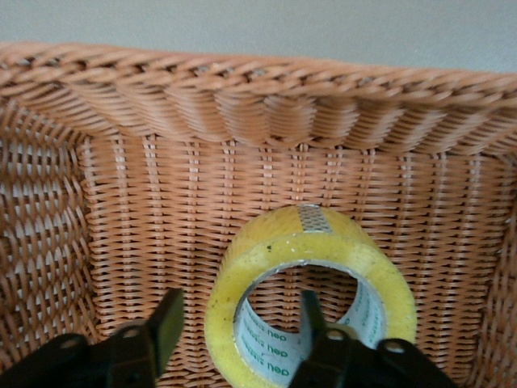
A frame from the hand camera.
lateral correction for the tape located at <279, 239> (mm; positive means left): -19
sensor-to-tape located at <279, 239> distance (mm): 156
